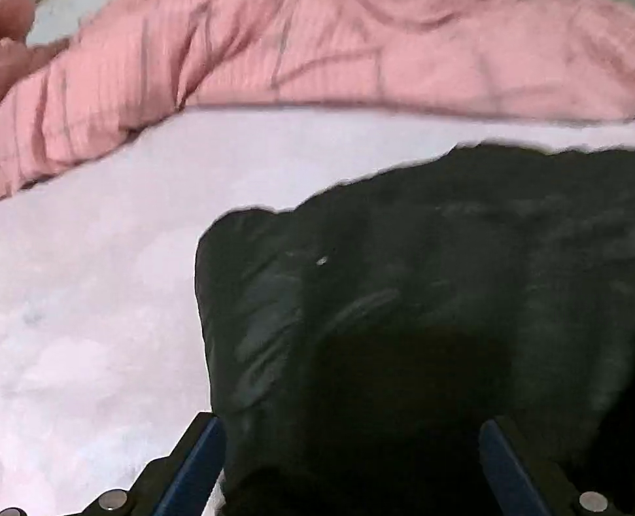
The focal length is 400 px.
Input: What is the distance between the camera and the spot at column 355, row 17?
Output: 18.3 inches
Input: How far away from the viewer does the spot at column 488, row 448 sit?
Output: 3.7 inches
Input: How do the spot at column 108, row 259 and the spot at column 104, row 208 compare, which is closer to the camera?
Output: the spot at column 108, row 259
Input: what is distance of the spot at column 292, row 205 to the camera
Output: 12.3 inches
Input: The spot at column 95, row 361 is how far from the camera?
Output: 9.0 inches
Input: Can you tell how far the spot at column 102, row 254 is from the camera?
Output: 12.2 inches
